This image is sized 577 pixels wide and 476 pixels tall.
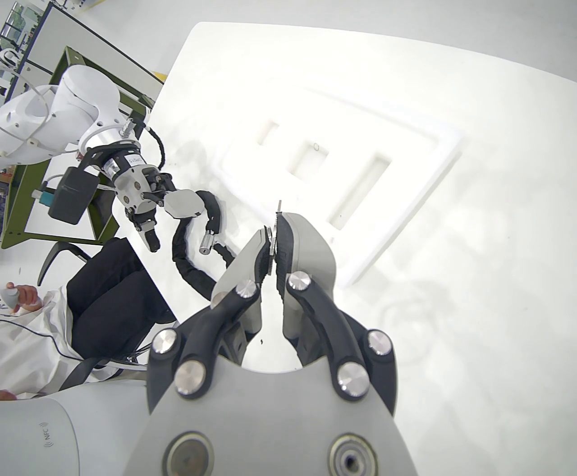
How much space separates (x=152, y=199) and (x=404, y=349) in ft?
1.24

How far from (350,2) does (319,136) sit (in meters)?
1.29

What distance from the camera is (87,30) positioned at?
1164mm

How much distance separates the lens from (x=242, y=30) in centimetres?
42.7

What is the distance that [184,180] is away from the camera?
0.47m

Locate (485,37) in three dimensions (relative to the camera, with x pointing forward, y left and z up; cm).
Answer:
(68.9, -78.4, 73.7)

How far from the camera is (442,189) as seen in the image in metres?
0.23

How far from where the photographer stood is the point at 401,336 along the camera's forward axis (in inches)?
9.41

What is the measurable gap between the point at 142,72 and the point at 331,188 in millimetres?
1854

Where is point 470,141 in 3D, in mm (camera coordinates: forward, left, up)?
(220, -212, 100)

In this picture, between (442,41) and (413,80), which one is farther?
(442,41)

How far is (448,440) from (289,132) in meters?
0.42

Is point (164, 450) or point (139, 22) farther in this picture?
point (139, 22)

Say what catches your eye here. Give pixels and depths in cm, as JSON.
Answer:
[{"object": "key", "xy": [270, 241], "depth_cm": 11.7}]

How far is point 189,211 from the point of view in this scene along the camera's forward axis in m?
0.33

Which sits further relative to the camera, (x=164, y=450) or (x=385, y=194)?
(x=385, y=194)

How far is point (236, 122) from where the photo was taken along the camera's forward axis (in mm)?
364

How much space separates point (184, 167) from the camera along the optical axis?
0.48m
